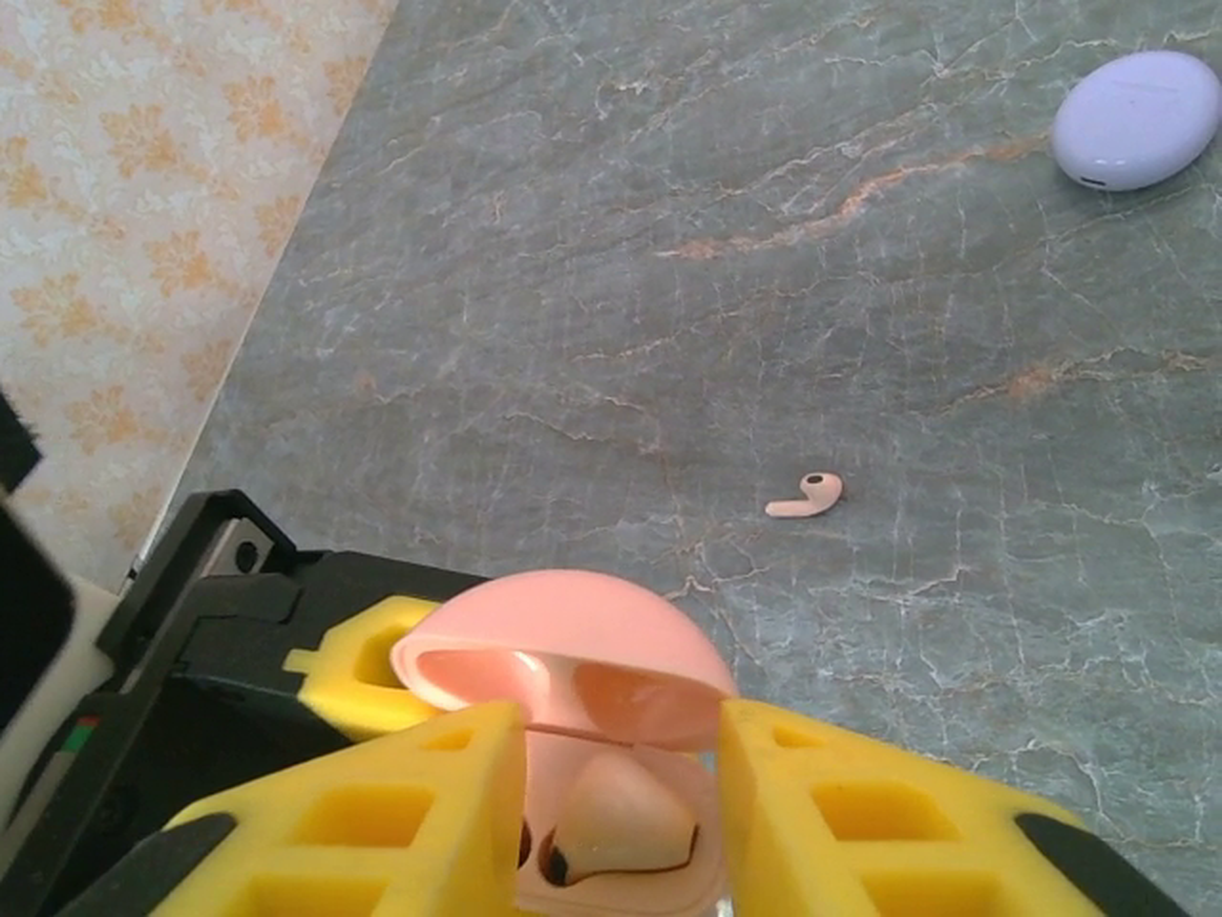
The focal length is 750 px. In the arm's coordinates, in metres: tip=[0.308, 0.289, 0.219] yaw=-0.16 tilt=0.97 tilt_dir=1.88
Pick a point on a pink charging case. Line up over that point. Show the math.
Pink charging case: pixel (564, 640)
Going straight down, the gripper lands at: (646, 733)
Offset right in the image ≈ -0.004 m
Offset up in the image ≈ 0.011 m
Image right, in the arm's axes = (cos(yaw), sin(yaw)) = (cos(-0.16), sin(-0.16)) = (0.987, -0.159)
Image up, in the arm's axes = (-sin(yaw), cos(yaw)) = (0.159, 0.987)
Move = offset right * image right + offset up * image up = -0.004 * (0.987, -0.159) + 0.011 * (0.159, 0.987) = (-0.002, 0.011) m
New position = tip + move = (0.308, 0.289) + (-0.002, 0.011) = (0.306, 0.300) m
Length of the move = sqrt((-0.002)^2 + 0.011^2) = 0.011 m
Already lined up (within 0.02 m)? 0.011 < 0.02, so yes
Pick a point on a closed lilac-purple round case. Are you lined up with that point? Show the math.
Closed lilac-purple round case: pixel (1138, 119)
Going straight down, the gripper lands at: (646, 733)
Offset right in the image ≈ 0.098 m
Offset up in the image ≈ 0.199 m
Image right, in the arm's axes = (cos(yaw), sin(yaw)) = (cos(-0.16), sin(-0.16)) = (0.987, -0.159)
Image up, in the arm's axes = (-sin(yaw), cos(yaw)) = (0.159, 0.987)
Move = offset right * image right + offset up * image up = 0.098 * (0.987, -0.159) + 0.199 * (0.159, 0.987) = (0.128, 0.181) m
New position = tip + move = (0.308, 0.289) + (0.128, 0.181) = (0.436, 0.470) m
Length of the move = sqrt(0.128^2 + 0.181^2) = 0.222 m
Lined up (within 0.02 m)? 0.222 >= 0.02, so no
